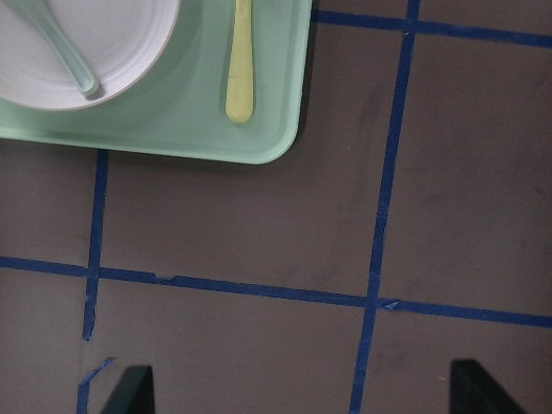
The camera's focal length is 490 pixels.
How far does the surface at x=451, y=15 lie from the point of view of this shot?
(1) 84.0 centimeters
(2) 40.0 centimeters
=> (2) 40.0 centimeters
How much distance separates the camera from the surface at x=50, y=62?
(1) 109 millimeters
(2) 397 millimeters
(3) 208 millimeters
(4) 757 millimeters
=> (2) 397 millimeters
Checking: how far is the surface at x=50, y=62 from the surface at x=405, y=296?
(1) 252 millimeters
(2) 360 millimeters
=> (2) 360 millimeters
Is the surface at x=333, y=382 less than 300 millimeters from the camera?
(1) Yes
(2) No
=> (2) No
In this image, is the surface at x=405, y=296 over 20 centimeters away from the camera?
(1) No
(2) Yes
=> (2) Yes
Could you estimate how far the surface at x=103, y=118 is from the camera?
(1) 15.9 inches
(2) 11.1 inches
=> (1) 15.9 inches
